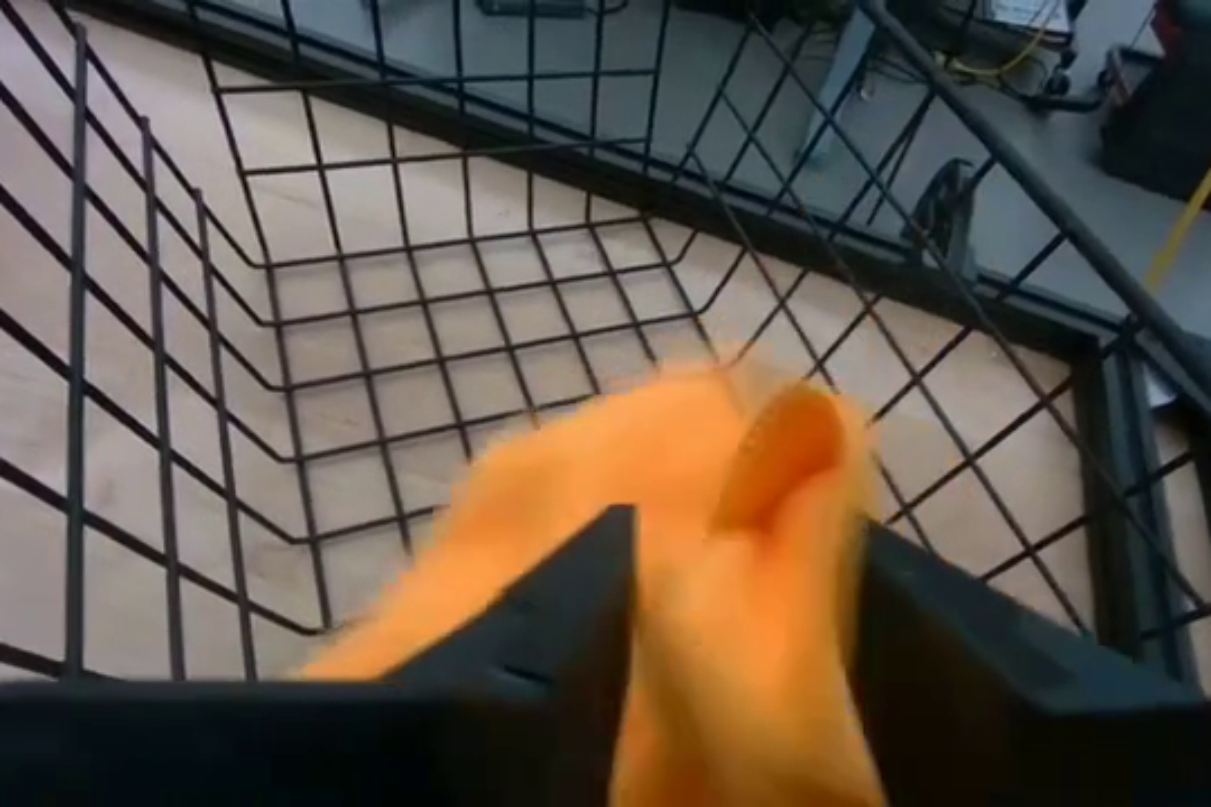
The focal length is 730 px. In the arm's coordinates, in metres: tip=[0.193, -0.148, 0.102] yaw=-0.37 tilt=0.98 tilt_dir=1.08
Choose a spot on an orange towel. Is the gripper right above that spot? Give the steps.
Orange towel: pixel (689, 516)
Where the gripper would land: (739, 530)
Error right in the image: about -0.009 m
Error up in the image: about 0.000 m
Image right, in the arm's axes = (cos(yaw), sin(yaw)) = (cos(-0.37), sin(-0.37)) = (0.932, -0.362)
Image up, in the arm's axes = (-sin(yaw), cos(yaw)) = (0.362, 0.932)
Move = error right * image right + error up * image up = -0.009 * (0.932, -0.362) + 0.000 * (0.362, 0.932) = (-0.008, 0.003) m
Goal = tip + move = (0.193, -0.148) + (-0.008, 0.003) = (0.185, -0.145) m
Length of the move = sqrt((-0.008)^2 + 0.003^2) = 0.009 m
Lined up (within 0.02 m)? 0.009 < 0.02, so yes
